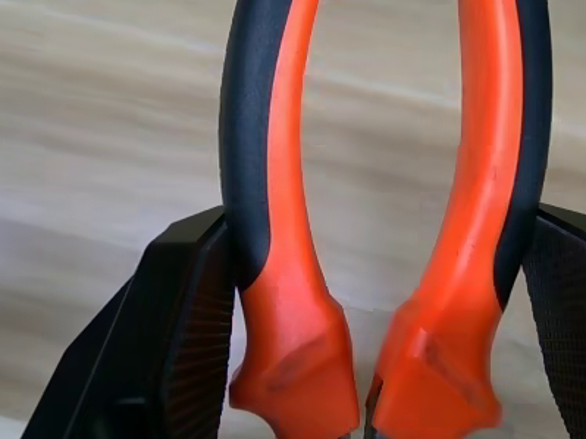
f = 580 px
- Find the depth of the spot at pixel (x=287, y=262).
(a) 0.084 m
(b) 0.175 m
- a
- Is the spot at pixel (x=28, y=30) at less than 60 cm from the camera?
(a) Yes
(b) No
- a
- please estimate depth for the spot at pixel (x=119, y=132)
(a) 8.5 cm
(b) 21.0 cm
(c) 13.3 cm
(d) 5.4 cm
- b
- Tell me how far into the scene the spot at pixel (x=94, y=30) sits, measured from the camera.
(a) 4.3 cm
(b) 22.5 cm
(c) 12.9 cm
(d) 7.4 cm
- b
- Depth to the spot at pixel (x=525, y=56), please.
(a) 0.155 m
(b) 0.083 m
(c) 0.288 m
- b
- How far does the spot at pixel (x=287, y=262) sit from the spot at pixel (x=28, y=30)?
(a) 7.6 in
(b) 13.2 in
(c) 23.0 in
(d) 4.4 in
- a
